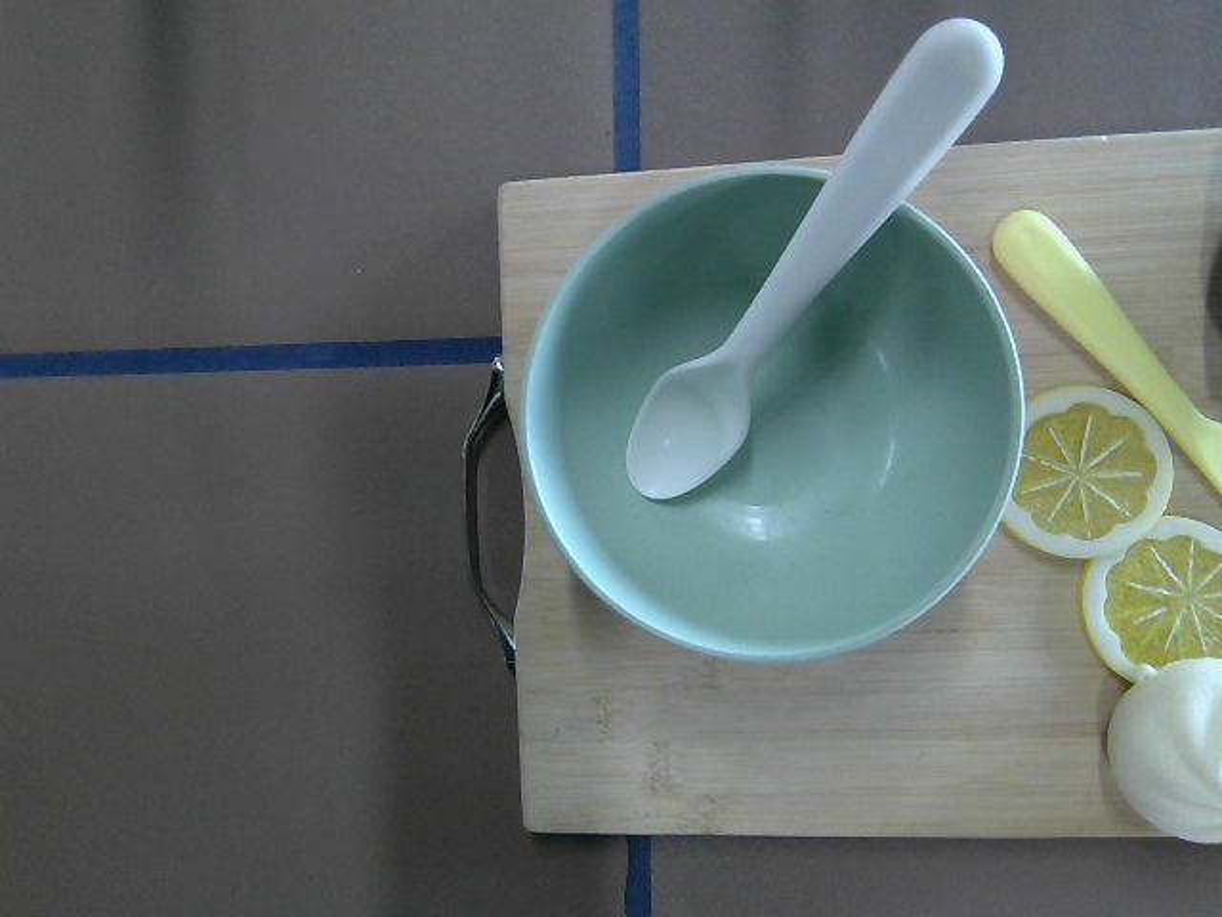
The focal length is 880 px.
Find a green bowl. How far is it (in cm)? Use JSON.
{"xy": [860, 501], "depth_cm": 27.7}
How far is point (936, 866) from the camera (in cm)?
32.4
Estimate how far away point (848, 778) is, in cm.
31.3
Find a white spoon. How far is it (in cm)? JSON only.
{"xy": [690, 430], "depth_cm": 28.3}
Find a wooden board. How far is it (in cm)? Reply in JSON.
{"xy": [961, 726], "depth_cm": 30.9}
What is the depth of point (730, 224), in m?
0.262
